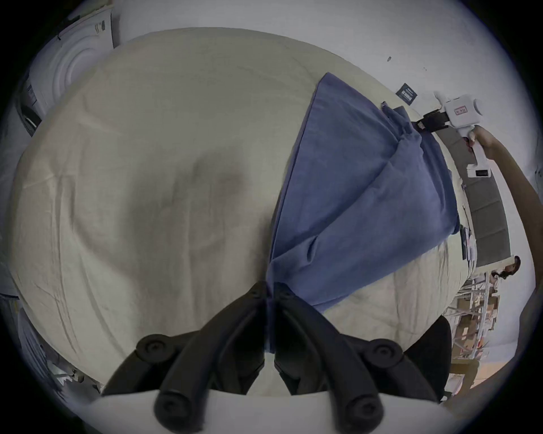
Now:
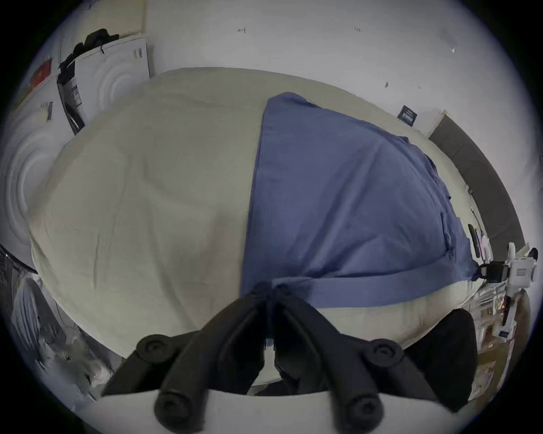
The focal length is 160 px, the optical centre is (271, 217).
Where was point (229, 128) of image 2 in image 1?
[177, 111]
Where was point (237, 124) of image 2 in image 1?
[190, 103]
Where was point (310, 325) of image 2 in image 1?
on the gripper
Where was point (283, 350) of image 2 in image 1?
on the gripper
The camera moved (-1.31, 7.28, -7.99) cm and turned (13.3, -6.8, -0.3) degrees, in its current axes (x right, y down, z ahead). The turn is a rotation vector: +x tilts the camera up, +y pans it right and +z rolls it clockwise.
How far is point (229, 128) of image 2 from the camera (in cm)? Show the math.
Same point in image 1: (177, 111)
Lens distortion: too large to triangulate
Estimated depth: about 24.9 cm
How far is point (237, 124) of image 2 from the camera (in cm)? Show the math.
Same point in image 1: (190, 103)
Lens distortion: too large to triangulate
Estimated depth: about 25.9 cm
